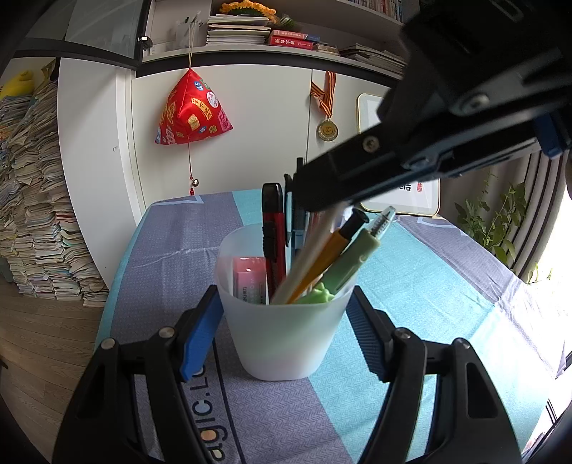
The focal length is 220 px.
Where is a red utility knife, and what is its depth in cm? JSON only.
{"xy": [273, 228], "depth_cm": 12.6}
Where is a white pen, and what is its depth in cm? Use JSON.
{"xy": [307, 257], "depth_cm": 9.4}
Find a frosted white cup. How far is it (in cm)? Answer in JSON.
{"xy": [286, 321], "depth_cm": 9.0}
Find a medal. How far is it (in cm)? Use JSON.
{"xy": [327, 129], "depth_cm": 61.6}
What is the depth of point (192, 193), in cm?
50.6
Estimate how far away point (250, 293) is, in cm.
12.2
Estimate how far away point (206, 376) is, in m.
0.130
